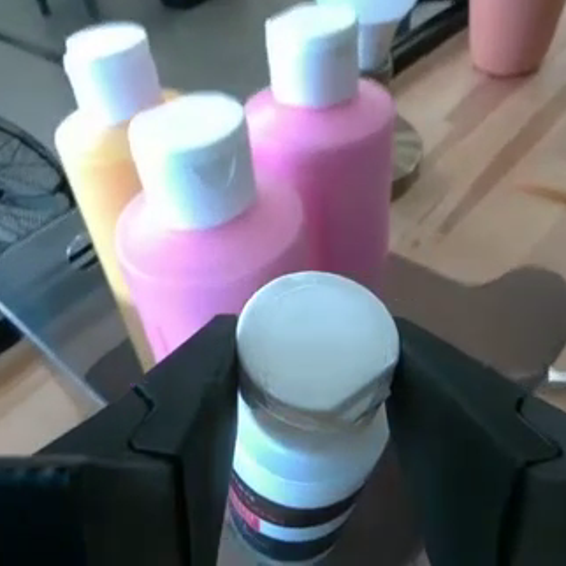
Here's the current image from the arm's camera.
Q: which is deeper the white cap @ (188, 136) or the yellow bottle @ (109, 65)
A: Farther: the yellow bottle
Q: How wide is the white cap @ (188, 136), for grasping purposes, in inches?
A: Best guess: 1.0 inches.
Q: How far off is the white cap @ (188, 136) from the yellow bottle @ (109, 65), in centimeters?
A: It's about 5.9 centimeters.
